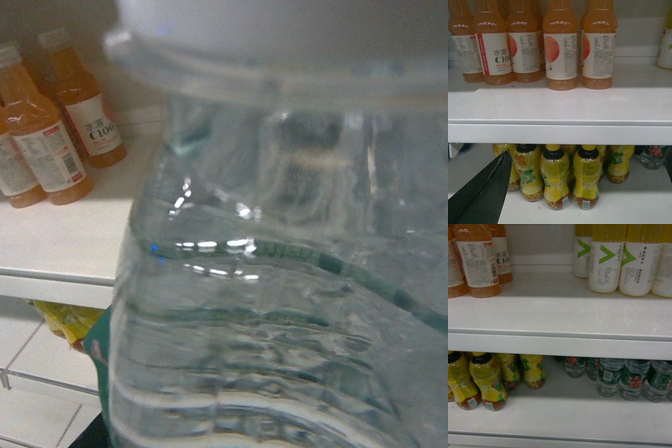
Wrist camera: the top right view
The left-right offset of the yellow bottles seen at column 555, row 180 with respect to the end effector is 4.0 cm to the left.
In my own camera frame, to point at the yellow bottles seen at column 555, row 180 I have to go down.
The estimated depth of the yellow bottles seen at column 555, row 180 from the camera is 41.3 cm.
